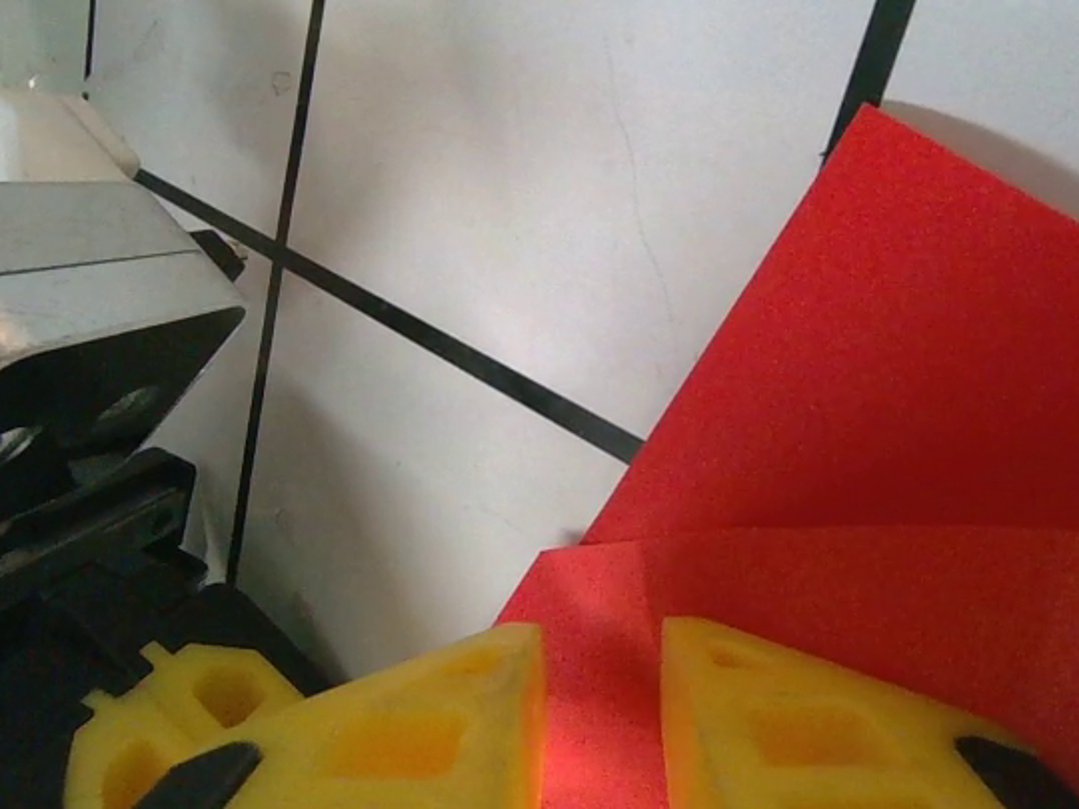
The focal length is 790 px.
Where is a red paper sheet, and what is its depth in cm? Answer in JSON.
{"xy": [938, 352], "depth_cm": 7.2}
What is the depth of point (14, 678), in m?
0.112
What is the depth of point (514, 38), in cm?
10.7
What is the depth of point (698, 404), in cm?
8.9
